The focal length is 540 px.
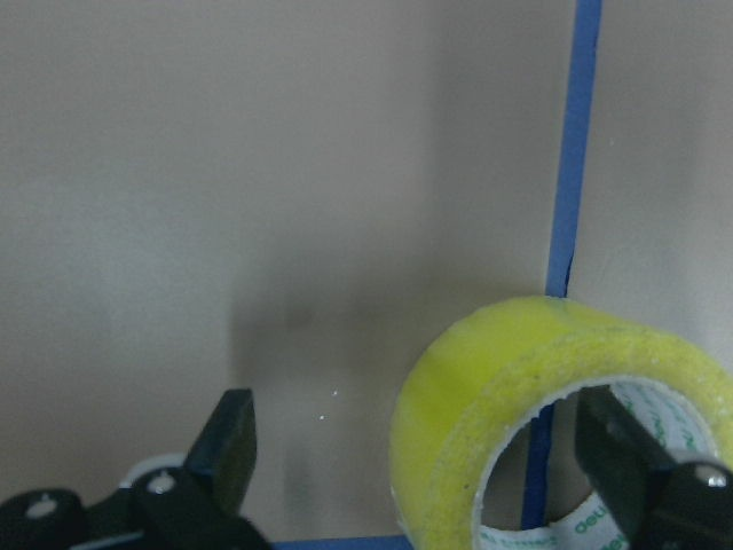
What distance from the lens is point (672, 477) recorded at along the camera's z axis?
0.342 ft

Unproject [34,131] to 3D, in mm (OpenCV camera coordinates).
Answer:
(-106, -44, 166)

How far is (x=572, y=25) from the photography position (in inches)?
7.46

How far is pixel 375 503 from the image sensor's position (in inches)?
7.90

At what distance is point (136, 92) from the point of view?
0.170 m

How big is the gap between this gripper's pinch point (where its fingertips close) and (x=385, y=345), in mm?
37

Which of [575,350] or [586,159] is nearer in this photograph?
[575,350]

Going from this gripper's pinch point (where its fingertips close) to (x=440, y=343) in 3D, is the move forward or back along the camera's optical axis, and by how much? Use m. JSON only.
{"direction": "forward", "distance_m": 0.032}

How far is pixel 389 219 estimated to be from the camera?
18.8cm

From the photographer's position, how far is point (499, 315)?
0.186 metres

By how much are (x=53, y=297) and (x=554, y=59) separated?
7.42 inches

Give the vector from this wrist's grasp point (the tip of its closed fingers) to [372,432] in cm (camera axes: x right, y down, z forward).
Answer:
(-1.3, 2.0, 3.8)

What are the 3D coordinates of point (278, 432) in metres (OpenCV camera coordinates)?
(-0.035, 0.057, 0.191)

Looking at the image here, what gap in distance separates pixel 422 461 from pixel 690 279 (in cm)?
13.2

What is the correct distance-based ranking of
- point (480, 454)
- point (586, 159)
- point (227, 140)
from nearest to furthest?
point (480, 454) < point (227, 140) < point (586, 159)

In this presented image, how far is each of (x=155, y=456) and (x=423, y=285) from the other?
110 millimetres

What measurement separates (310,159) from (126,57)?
65 mm

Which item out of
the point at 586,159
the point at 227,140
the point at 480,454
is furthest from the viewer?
the point at 586,159

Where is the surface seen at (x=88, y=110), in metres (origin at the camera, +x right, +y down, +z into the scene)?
(-0.090, -0.051, 0.168)

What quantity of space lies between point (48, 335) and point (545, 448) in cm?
18.3

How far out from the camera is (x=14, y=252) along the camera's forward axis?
170 mm

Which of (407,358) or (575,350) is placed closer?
(575,350)

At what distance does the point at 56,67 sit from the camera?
0.165 meters

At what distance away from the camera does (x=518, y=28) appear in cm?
18.6

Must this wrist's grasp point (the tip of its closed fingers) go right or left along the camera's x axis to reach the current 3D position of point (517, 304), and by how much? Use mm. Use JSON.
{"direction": "right", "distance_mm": 39}

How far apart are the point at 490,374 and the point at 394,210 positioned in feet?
0.219
